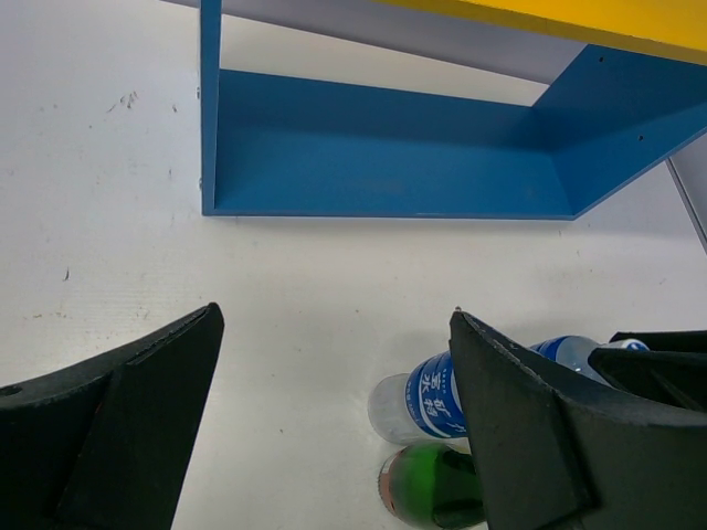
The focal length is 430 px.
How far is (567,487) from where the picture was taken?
6.9 centimetres

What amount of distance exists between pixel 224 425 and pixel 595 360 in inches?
11.85

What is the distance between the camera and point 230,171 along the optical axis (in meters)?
0.467

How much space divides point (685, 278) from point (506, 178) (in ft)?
1.065

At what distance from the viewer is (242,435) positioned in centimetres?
38.2

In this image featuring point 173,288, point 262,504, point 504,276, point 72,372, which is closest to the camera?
point 72,372

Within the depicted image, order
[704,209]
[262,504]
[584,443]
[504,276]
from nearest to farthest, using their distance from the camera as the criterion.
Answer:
1. [584,443]
2. [262,504]
3. [504,276]
4. [704,209]

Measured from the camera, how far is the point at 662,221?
679mm

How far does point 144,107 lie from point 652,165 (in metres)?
0.590

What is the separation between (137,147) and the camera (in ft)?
1.498

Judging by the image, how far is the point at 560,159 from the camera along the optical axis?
24.60 inches

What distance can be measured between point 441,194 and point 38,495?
1.713 ft

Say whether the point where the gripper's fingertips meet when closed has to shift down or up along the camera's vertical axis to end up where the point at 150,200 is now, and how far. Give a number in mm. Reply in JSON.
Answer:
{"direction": "up", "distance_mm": 87}

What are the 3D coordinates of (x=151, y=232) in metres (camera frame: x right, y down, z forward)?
(-0.198, -0.035, 0.427)

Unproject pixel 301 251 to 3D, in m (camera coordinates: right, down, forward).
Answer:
(-0.055, -0.018, 0.469)

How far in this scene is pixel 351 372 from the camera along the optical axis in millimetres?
434

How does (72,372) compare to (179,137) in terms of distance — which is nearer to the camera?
(72,372)

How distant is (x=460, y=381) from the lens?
13.6cm

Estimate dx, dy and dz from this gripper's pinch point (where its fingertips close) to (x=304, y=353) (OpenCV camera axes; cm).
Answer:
(-4.1, 6.7, 27.7)

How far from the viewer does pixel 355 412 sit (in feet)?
1.378

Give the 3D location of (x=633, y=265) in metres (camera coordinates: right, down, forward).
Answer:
(0.407, -0.003, 0.619)

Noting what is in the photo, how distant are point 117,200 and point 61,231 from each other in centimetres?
5.8

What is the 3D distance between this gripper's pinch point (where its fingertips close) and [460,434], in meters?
0.207

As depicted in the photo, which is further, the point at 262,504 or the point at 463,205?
the point at 463,205

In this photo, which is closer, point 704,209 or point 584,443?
point 584,443

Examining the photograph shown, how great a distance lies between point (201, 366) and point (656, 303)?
0.672 m

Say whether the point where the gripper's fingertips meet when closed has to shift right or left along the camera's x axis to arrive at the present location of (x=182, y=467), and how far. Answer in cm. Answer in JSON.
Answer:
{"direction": "left", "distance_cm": 4.1}
